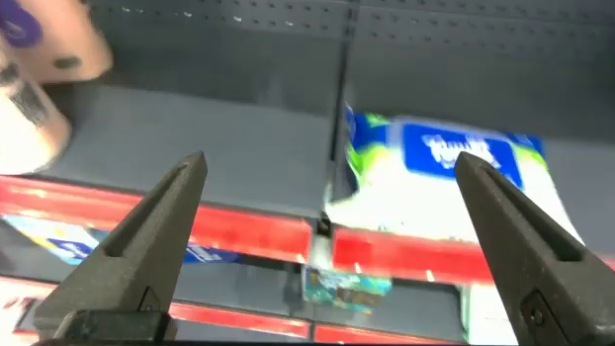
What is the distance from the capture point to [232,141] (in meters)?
0.338

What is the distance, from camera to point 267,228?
291mm

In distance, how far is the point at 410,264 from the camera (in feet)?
0.926

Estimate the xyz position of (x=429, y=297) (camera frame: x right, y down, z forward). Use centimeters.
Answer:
(25.3, 25.8, 67.1)

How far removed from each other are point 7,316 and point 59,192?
102.4 cm

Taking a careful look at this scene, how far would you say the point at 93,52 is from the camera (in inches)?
14.63

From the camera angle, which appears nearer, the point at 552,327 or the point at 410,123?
the point at 552,327

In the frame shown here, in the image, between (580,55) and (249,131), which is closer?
(249,131)

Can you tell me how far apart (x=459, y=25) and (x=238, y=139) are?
0.329 m

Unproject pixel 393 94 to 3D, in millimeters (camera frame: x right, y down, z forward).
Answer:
(103, -95, 392)

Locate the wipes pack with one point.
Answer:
(453, 183)

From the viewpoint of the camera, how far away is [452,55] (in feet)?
1.449

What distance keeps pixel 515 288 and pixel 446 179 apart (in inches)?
6.67

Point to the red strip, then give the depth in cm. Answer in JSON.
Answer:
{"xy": [235, 234], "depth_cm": 29.7}

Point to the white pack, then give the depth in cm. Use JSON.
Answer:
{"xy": [28, 85], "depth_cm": 27.7}

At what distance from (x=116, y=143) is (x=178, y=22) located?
23.8 centimetres

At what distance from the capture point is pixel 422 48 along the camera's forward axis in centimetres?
45.0

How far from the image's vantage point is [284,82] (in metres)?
0.398

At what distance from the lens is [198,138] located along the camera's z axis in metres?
0.339

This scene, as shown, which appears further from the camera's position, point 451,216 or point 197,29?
point 197,29
